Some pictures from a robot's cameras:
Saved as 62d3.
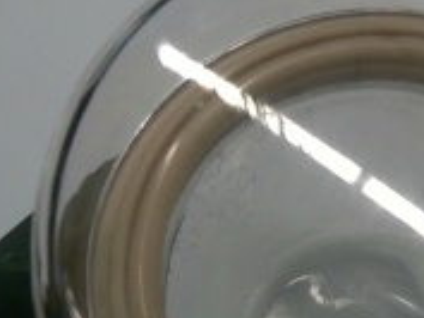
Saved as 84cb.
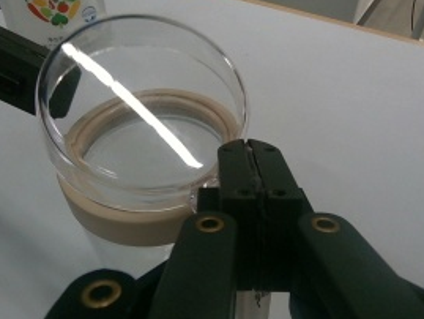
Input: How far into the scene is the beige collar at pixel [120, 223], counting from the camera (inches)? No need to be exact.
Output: 4 in
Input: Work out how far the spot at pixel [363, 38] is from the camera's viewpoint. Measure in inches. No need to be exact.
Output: 16 in
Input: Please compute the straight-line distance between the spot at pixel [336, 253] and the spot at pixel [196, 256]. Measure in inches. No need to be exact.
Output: 1 in
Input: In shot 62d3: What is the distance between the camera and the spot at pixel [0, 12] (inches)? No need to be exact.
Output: 10 in
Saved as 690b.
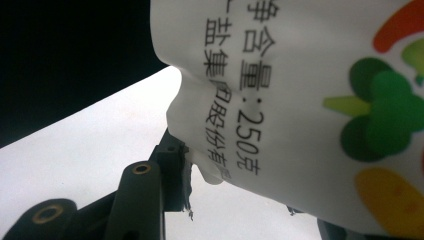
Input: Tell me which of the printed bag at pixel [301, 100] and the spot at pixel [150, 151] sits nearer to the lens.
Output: the printed bag at pixel [301, 100]
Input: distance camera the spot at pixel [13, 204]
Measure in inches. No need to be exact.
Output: 8 in
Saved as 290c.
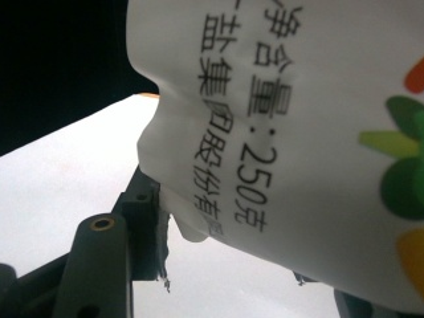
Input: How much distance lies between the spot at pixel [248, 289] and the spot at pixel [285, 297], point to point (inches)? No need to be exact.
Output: 1 in
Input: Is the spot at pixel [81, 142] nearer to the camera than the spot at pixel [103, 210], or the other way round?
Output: the spot at pixel [103, 210]
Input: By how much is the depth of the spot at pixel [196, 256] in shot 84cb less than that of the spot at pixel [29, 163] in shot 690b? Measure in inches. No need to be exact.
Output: 7 in
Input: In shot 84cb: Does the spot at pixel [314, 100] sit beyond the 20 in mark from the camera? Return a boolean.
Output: false
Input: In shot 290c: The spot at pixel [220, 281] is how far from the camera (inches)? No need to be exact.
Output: 8 in
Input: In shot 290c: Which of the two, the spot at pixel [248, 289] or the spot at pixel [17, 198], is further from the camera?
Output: the spot at pixel [17, 198]
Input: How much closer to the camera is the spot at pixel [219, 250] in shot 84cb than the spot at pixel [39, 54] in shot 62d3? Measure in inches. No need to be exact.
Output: 7 in
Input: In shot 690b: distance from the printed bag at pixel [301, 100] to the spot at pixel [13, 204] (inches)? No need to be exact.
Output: 11 in
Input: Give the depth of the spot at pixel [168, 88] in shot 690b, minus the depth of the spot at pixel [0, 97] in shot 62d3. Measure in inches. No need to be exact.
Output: 7 in
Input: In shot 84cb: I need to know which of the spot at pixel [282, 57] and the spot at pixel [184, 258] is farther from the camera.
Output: the spot at pixel [282, 57]
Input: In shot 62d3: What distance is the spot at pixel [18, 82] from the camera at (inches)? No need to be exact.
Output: 9 in
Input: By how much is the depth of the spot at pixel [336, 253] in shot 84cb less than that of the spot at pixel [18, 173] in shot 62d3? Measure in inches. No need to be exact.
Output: 6 in
